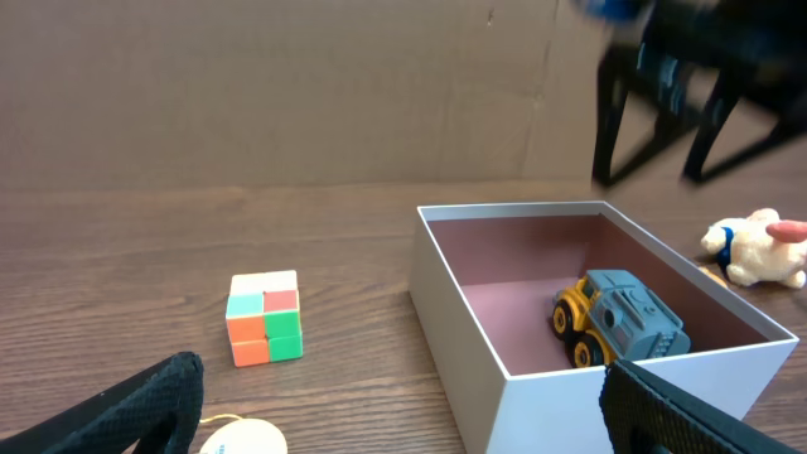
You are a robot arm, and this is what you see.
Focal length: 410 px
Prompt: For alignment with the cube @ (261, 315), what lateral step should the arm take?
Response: 9.9 cm to the left

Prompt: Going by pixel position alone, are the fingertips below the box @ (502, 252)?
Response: yes

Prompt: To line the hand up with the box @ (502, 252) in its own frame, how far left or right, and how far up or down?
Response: 9.5 cm to the right / 12.7 cm down

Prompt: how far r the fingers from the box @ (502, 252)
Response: 32.3 cm

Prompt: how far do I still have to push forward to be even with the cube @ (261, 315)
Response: 15.7 cm

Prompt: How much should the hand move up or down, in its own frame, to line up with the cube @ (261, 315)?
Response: 10.7 cm down

